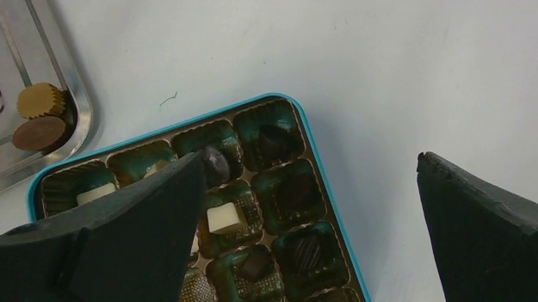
> Could the gripper sweep through the whole right half of the photo and hit the round brown disc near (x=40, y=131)?
no
> Which border of the frame, right or left, lies furthest from the round brown disc?
right
